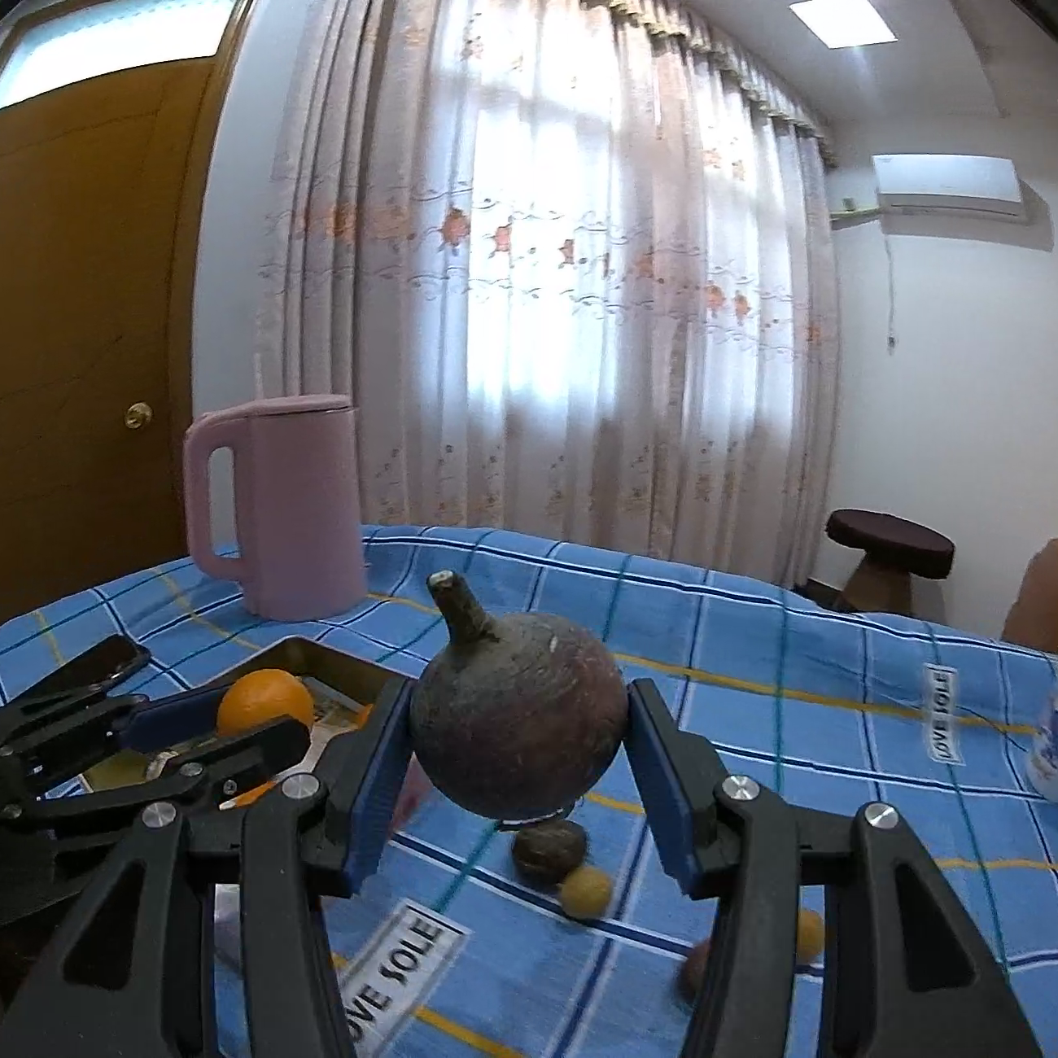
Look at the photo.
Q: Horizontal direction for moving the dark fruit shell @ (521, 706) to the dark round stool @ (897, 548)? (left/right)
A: right
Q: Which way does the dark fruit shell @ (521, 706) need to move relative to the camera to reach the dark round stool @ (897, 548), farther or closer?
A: farther
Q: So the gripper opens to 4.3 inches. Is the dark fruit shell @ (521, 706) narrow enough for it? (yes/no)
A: yes
